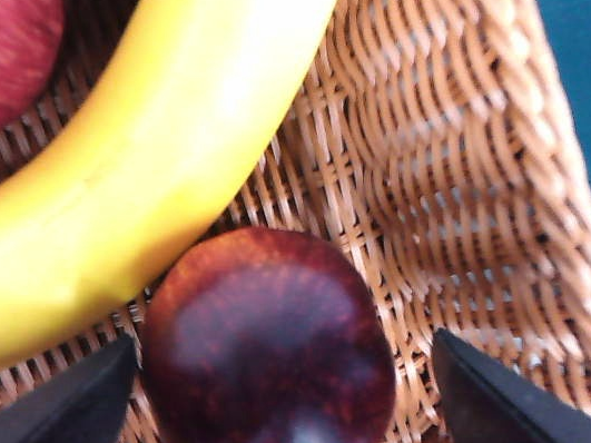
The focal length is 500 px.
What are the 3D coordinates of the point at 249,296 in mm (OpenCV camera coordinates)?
(-9, 15, 101)

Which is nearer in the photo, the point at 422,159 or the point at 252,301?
the point at 252,301

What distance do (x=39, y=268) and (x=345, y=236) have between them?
0.09 m

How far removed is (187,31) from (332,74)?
0.06 meters

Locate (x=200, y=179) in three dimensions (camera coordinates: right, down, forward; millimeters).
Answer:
(-22, -10, 118)

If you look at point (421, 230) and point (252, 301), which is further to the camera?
point (421, 230)

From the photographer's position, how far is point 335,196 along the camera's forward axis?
0.16 metres

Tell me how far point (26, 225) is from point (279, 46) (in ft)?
0.22

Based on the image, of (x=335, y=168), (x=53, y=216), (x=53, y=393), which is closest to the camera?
(x=53, y=393)

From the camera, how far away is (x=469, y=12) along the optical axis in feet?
0.38

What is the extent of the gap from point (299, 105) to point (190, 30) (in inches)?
2.27

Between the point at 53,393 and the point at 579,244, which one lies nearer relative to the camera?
the point at 53,393

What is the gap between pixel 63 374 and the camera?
3.89 inches

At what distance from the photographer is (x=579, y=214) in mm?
113

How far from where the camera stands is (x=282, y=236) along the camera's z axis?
11.1 centimetres

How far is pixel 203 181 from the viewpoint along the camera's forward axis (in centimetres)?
11.9

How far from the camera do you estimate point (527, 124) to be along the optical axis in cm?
11.4

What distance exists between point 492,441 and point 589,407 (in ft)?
0.14

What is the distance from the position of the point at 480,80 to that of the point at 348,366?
0.236 ft

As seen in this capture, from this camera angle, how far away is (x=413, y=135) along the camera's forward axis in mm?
140

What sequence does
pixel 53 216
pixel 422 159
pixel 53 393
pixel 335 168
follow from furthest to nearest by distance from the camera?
pixel 335 168
pixel 422 159
pixel 53 216
pixel 53 393

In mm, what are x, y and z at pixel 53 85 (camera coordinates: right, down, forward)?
(-73, -41, 151)

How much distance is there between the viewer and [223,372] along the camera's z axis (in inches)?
3.91
